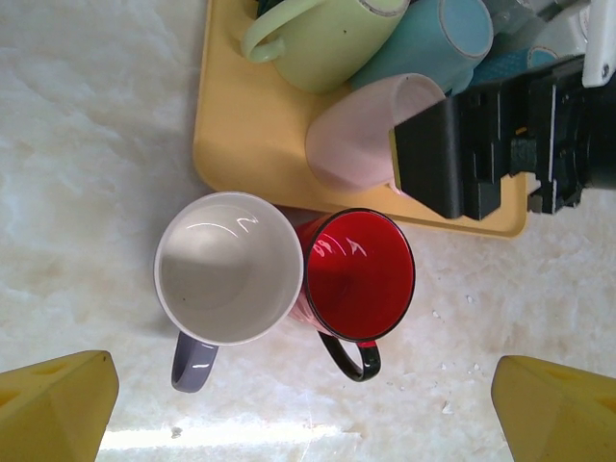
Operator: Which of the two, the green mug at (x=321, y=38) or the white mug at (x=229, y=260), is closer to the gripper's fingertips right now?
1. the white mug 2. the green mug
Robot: 1. the white mug
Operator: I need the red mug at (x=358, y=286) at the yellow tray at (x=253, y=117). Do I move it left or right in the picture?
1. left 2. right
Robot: 1. left
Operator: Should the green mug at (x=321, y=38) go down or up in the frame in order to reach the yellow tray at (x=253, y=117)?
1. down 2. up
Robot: 1. down
